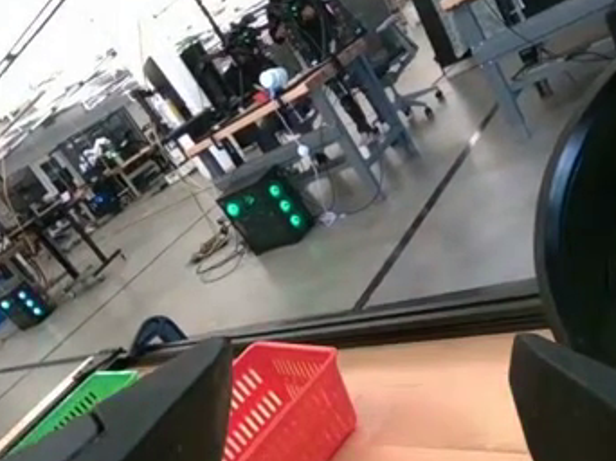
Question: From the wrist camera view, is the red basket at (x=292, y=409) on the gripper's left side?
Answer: yes

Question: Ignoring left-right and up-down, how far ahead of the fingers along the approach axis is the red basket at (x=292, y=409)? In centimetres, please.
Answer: 21.1

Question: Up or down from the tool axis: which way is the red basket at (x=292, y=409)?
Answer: down

